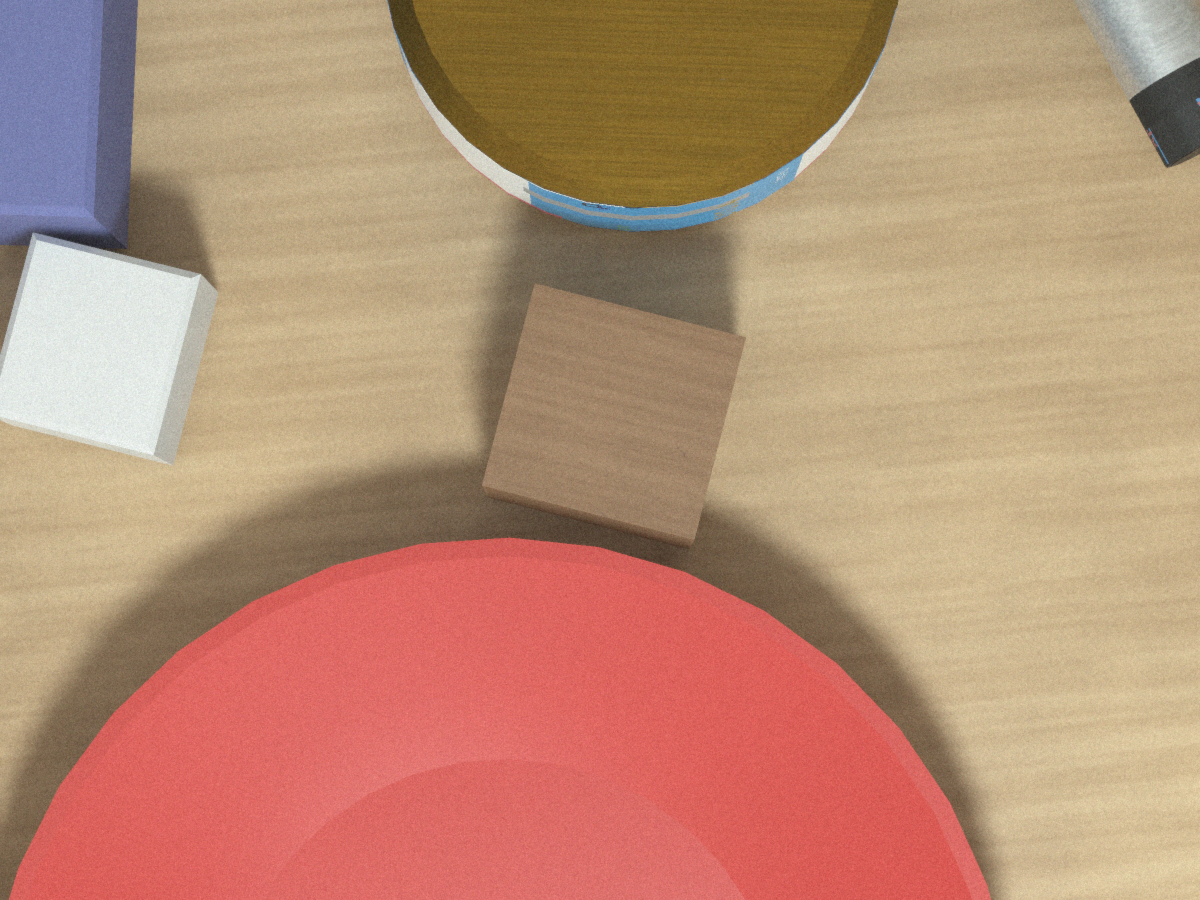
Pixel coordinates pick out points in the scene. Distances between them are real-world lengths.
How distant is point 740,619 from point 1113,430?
0.252 feet

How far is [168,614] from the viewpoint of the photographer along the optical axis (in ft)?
1.721

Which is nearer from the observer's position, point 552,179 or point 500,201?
point 552,179

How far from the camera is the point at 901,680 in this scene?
524 mm

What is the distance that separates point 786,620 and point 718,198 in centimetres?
7.5

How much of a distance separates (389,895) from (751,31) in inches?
6.12

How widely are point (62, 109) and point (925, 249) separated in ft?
0.485

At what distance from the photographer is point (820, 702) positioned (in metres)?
0.501

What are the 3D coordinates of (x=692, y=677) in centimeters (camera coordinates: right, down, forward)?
(1.5, 3.7, 50.7)

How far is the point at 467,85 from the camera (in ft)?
1.628

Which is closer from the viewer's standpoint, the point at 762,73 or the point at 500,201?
the point at 762,73

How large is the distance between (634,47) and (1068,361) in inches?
3.74

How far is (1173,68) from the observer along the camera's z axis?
1.685ft

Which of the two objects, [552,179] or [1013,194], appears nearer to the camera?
[552,179]

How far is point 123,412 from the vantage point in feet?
1.646

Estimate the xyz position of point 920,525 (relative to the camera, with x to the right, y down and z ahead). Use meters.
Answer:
(0.055, 0.013, 0.526)

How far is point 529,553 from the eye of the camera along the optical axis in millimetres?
501

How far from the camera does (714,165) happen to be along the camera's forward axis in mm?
495

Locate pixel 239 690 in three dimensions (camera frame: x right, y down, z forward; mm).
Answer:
(-59, 39, 505)

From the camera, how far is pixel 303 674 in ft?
1.663

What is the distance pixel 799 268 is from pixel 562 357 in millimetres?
54
